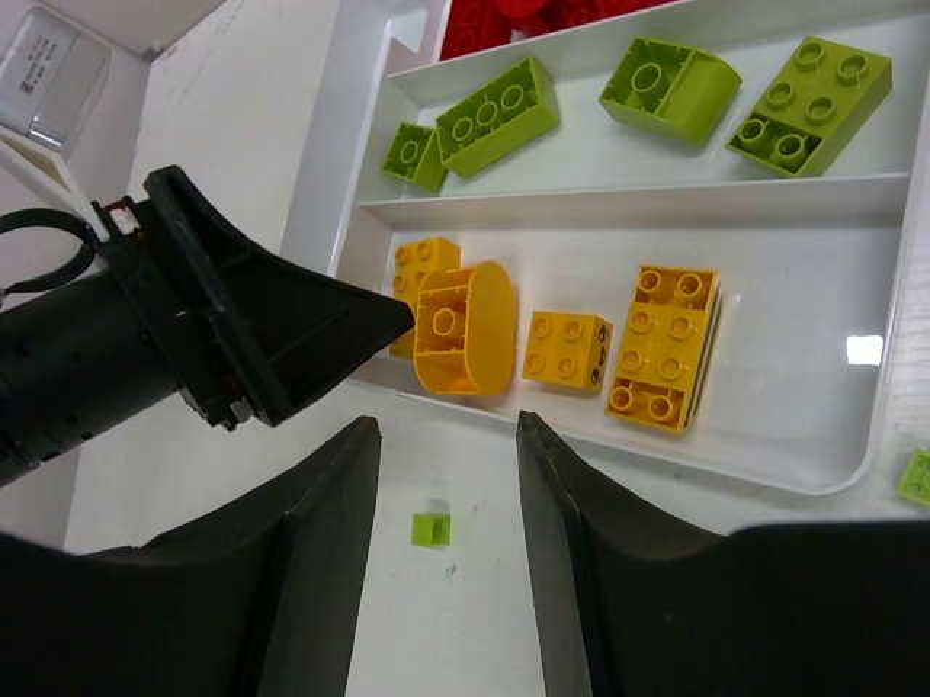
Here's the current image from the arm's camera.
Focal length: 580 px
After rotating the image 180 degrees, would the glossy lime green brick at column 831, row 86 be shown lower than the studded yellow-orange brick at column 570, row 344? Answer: yes
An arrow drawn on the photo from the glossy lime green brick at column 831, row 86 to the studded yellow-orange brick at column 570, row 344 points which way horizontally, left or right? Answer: left
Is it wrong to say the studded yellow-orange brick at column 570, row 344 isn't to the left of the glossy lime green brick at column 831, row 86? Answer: yes
